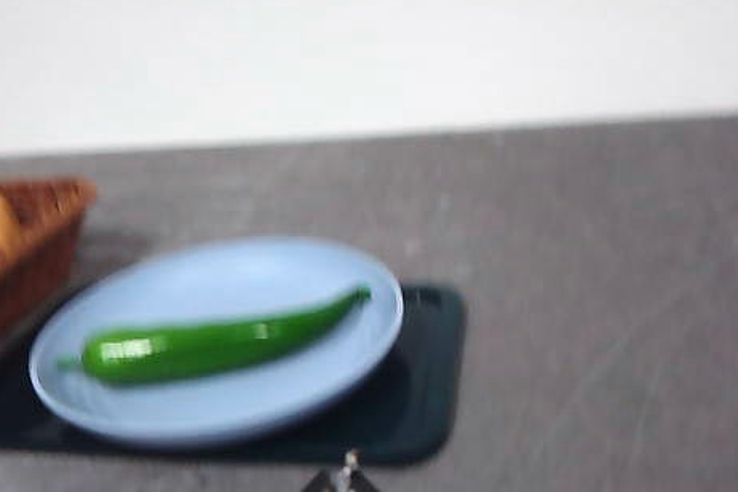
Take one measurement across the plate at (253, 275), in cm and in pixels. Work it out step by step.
Real span ≈ 18.9 cm
Edge pixels: (36, 389), (402, 297)
Apparent span = √((402 − 36)² + (389 − 297)²) = 377 px
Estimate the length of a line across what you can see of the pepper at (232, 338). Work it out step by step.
Real span ≈ 14.8 cm
Edge pixels: (69, 368), (339, 320)
Apparent span = √((339 − 69)² + (368 − 320)²) = 274 px
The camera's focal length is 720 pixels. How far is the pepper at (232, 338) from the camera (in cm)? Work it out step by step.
Distance = focal length × real span / apparent span = 720 × 14.8 / 274 = 38.9 cm
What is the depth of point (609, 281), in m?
0.429
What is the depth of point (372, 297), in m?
0.408
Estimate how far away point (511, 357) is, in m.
0.379
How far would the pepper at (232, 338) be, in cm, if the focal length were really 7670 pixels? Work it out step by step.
Distance = focal length × real span / apparent span = 7670 × 14.8 / 274 = 414.3 cm
